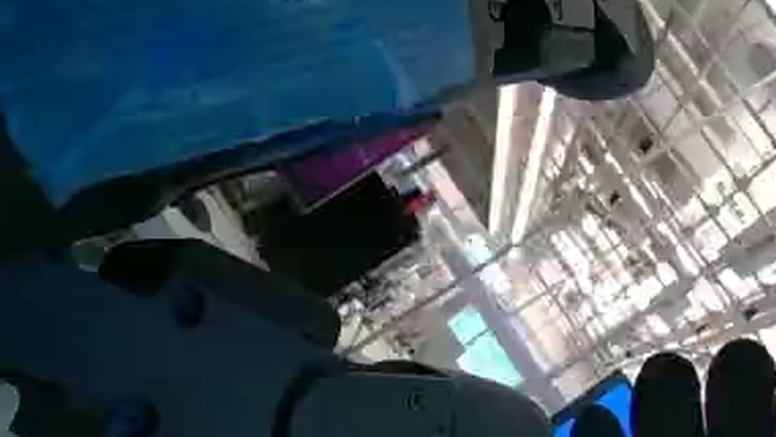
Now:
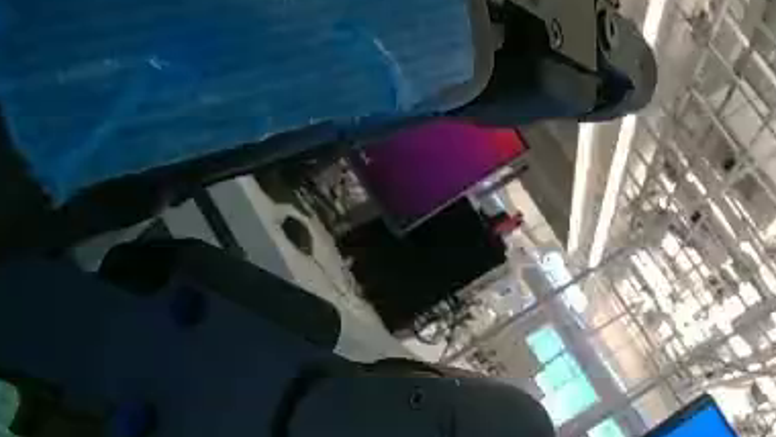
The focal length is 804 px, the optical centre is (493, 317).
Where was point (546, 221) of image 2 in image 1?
[467, 203]
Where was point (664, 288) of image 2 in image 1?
[584, 269]
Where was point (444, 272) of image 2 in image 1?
[355, 251]
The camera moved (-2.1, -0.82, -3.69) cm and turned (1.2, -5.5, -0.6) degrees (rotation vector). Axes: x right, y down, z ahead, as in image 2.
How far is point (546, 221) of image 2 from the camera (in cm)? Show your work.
In image 1: (467, 203)
Lens distortion: small
Corrected for the turn = (467, 203) rotated by (-1.2, 5.5, 0.6) degrees = (545, 220)
Disparity in x = 545 - 546 = -1 px, too small to triangulate
Depth ≈ 568.2 cm
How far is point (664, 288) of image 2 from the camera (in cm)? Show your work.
In image 1: (584, 269)
Lens distortion: small
Corrected for the turn = (584, 269) rotated by (-1.2, 5.5, 0.6) degrees = (664, 287)
Disparity in y = 287 - 288 = -1 px, too small to triangulate
Depth ≈ 594.7 cm
